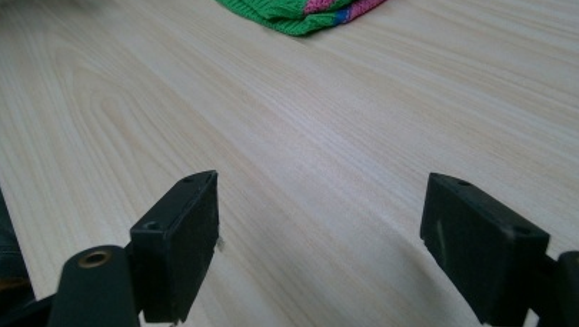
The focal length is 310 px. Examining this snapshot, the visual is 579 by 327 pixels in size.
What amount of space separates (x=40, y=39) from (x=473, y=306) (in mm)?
343

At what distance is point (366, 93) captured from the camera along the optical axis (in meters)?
0.161

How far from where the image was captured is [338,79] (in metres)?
0.170

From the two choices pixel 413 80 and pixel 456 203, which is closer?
pixel 456 203

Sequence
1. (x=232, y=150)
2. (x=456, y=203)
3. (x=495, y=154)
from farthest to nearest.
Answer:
1. (x=232, y=150)
2. (x=495, y=154)
3. (x=456, y=203)

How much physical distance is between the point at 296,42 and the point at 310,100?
5.3 centimetres

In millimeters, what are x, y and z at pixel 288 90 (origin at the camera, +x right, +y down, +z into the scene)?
(-1, -40, 172)

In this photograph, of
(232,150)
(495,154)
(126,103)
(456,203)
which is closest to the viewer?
(456,203)

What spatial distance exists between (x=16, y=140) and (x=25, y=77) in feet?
0.225

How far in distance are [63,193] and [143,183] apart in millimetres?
45

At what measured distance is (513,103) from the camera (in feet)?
0.462

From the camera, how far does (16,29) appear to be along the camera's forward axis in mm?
278

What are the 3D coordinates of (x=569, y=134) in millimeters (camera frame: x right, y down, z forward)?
(116, -12, 127)

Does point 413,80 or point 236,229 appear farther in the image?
point 413,80

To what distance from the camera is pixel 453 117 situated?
0.468ft

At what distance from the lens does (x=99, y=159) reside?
0.556 ft

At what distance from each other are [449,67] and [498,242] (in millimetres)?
123

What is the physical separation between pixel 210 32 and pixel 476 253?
0.211 m

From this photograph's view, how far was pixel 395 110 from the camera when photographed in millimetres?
151

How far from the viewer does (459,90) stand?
0.495 feet

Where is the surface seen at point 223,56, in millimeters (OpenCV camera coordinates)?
(-42, -69, 200)

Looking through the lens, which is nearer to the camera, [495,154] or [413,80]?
[495,154]

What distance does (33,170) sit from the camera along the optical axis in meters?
0.173
